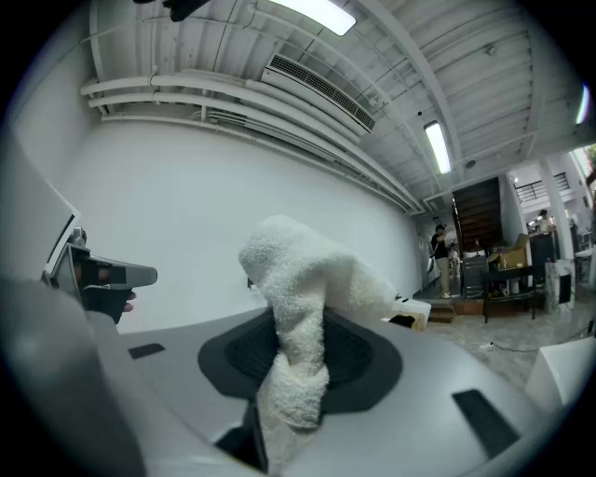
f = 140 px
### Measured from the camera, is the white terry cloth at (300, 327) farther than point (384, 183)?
No

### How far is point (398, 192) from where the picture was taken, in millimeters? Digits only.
2366

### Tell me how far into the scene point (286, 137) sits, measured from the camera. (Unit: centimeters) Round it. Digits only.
139

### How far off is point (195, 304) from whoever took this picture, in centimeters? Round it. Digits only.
83

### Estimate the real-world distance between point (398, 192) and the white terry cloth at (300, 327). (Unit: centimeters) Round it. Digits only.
313

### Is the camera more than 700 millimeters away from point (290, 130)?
Yes

